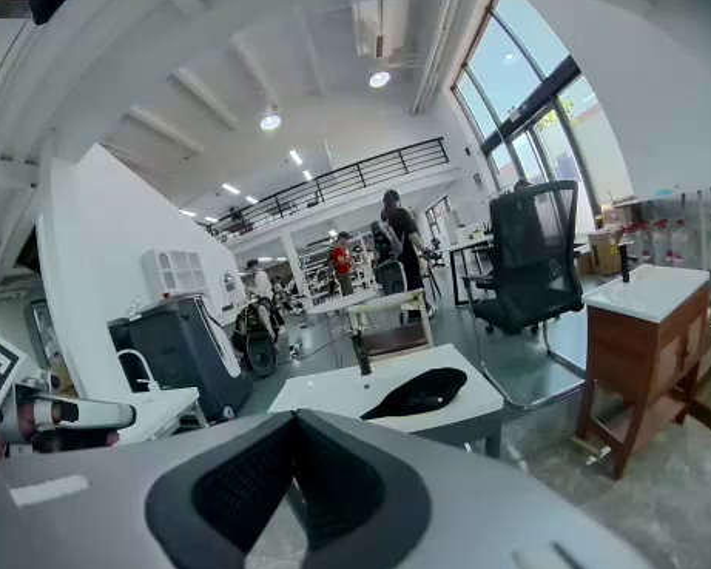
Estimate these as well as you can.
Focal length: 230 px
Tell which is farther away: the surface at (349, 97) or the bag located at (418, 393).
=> surface at (349, 97)
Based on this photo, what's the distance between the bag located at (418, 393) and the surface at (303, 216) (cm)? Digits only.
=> 640
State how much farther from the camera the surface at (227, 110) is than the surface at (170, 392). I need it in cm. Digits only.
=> 344
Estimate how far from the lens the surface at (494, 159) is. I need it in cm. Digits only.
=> 535
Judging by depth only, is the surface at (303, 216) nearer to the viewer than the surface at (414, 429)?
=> No.
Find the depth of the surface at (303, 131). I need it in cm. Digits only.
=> 582
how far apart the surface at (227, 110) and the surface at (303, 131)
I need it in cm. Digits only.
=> 210
